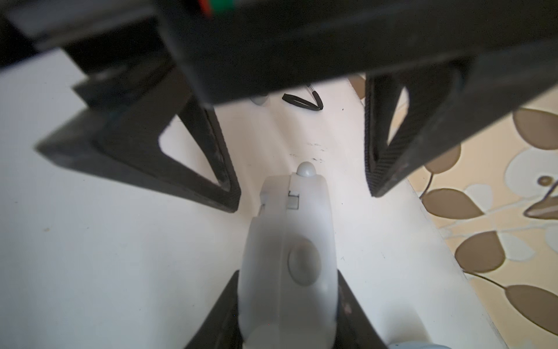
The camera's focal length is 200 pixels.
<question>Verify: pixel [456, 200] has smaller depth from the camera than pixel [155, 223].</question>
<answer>No</answer>
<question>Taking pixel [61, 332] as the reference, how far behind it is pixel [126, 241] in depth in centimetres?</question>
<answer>Close to 3.0 cm.</answer>
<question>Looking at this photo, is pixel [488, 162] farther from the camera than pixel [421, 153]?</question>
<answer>Yes</answer>
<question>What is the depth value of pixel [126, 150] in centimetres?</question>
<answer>Close to 5.8 cm.</answer>
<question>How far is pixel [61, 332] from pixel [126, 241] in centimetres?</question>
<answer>The distance is about 4.6 cm.</answer>
